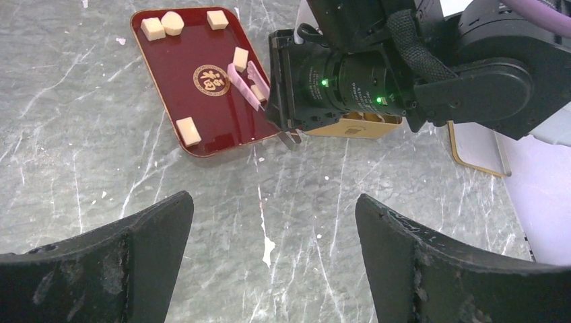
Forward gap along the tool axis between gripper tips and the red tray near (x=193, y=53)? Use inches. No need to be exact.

13 in

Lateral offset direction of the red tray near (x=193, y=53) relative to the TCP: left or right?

left

